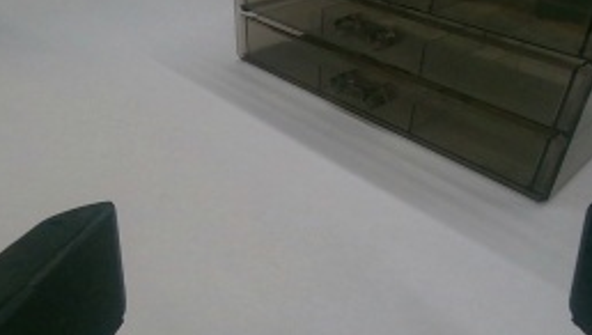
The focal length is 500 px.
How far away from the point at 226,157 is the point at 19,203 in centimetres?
10.1

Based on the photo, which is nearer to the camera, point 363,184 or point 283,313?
point 283,313

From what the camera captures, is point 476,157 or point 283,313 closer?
point 283,313

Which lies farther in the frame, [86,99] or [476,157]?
[86,99]

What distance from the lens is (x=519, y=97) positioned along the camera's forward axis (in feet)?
0.739

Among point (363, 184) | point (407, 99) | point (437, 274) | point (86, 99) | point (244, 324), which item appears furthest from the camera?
point (86, 99)

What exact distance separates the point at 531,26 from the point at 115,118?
225 mm

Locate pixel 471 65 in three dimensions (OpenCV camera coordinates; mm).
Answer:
(82, -48, 237)

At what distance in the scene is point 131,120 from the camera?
295mm

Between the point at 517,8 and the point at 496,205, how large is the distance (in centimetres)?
8.9

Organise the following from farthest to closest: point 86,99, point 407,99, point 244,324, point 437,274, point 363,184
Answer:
point 86,99 > point 407,99 > point 363,184 > point 437,274 > point 244,324

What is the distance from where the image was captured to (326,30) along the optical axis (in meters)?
0.295

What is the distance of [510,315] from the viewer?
0.183 metres

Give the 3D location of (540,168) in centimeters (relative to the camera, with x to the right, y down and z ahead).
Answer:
(11.3, 0.1, 23.1)

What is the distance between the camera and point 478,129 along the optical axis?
24.7cm

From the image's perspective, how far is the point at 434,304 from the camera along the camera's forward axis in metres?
0.187

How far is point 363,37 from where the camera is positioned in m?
0.277

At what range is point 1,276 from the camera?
0.210 feet

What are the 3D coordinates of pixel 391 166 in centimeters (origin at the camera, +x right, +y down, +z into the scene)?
(5.0, 0.0, 26.2)

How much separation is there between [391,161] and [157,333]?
149 mm

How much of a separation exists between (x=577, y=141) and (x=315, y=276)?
134 millimetres

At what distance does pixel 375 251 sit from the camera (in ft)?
0.687

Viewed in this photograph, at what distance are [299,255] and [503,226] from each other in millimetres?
95
